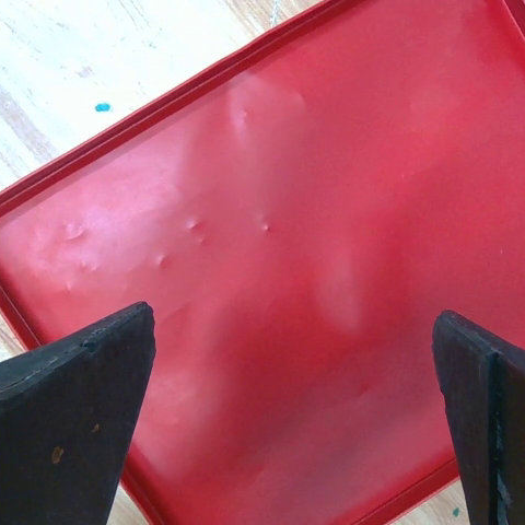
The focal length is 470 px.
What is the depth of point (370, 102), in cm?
20.0
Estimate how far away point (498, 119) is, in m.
0.204
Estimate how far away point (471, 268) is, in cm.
20.6
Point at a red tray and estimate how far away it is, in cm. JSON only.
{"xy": [365, 183], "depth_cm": 20.1}
